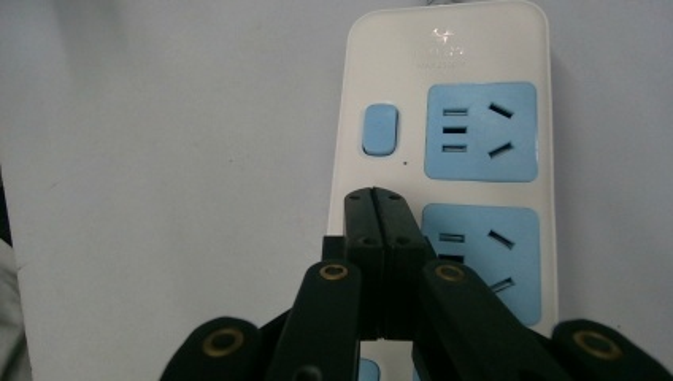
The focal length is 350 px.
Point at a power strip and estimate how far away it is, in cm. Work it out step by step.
Location: (445, 138)
Edge pixels: (333, 173), (551, 167)
Span in the image = sqrt((551 - 333)^2 + (173 - 167)^2) = 218 px
Physical span: about 6.9 cm
Distance = focal length * physical span / span in the image = 350 * 6.9 / 218 = 11.1 cm
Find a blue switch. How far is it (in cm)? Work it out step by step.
Location: (380, 134)
Edge pixels: (378, 156), (381, 104)
Span in the image = sqrt((381 - 378)^2 + (156 - 104)^2) = 52 px
Physical span: about 1.9 cm
Distance = focal length * physical span / span in the image = 350 * 1.9 / 52 = 12.8 cm
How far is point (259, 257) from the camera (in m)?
0.152
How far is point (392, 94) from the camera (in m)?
0.122
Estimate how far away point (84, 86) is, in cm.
20.2
